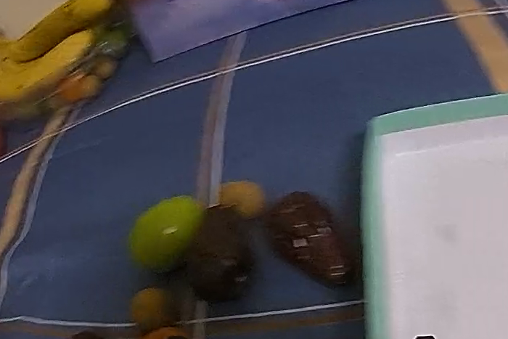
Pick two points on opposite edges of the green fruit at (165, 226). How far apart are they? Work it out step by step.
Actual size ~ 4.7 cm
Opposite edges: (145, 266), (181, 196)
Size in pixels = sqrt((181 - 145)**2 + (266 - 196)**2) = 79 px
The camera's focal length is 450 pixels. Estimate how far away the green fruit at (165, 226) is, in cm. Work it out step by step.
Depth = focal length * actual size / size in pixels = 450 * 4.7 / 79 = 26.8 cm
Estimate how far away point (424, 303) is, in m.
0.204
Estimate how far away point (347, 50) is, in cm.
32.9
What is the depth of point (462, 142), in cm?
24.4
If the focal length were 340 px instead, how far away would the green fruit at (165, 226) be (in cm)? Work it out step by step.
Depth = focal length * actual size / size in pixels = 340 * 4.7 / 79 = 20.2 cm
